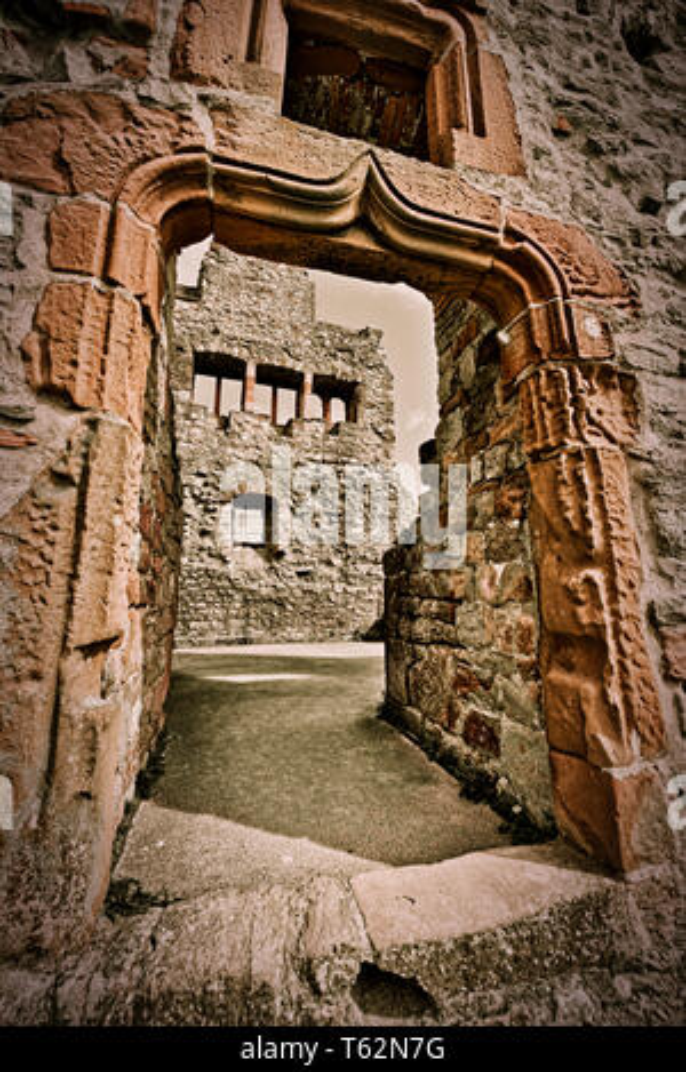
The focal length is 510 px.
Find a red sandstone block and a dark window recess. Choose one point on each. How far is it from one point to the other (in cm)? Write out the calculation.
Red sandstone block: at (572, 257), depth ≈ 160.1 cm
Dark window recess: at (357, 94), depth ≈ 198.9 cm
Difference in the image plane ≈ 107.1 cm
Depth difference = 198.9 − 160.1 = 38.8 cm
Total distance = √(difference in the image plane² + depth difference²) = √(107.1² + 38.8²) = 113.9 cm
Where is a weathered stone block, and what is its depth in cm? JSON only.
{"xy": [611, 812], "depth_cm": 127.1}
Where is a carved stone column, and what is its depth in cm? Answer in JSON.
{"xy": [593, 613], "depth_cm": 137.7}
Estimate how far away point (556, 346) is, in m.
1.541
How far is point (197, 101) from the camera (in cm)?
137.7
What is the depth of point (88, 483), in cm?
111.6
